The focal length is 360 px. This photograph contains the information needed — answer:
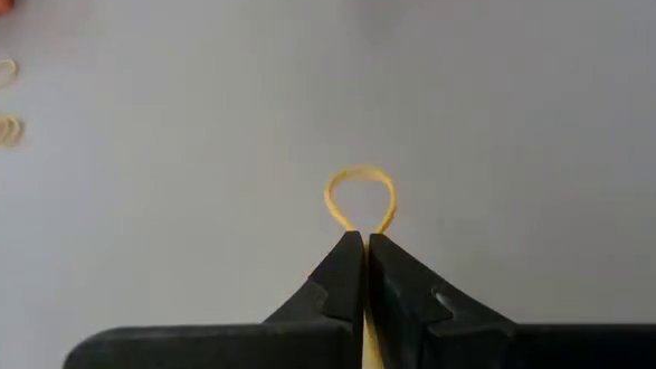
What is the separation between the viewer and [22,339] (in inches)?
11.47

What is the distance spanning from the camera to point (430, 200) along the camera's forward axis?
0.248 metres

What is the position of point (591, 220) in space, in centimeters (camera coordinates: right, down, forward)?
(16.5, 2.3, 22.2)

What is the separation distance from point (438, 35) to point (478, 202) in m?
0.135

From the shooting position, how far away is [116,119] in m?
0.331

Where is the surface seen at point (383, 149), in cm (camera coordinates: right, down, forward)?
(4.1, -2.6, 26.6)

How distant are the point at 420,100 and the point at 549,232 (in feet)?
0.410

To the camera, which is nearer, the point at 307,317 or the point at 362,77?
the point at 307,317

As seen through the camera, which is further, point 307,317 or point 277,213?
point 277,213

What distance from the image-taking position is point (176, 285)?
0.274m

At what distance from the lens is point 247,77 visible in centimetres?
31.0

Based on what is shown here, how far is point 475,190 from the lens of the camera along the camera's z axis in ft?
0.799

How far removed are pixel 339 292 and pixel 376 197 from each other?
19.2 centimetres

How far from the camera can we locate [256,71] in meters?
0.310

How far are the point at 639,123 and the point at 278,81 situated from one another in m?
0.258

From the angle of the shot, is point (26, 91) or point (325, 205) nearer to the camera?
point (325, 205)

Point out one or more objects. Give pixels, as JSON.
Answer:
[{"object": "yellow rubber band", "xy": [360, 197]}]

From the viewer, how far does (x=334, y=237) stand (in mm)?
256
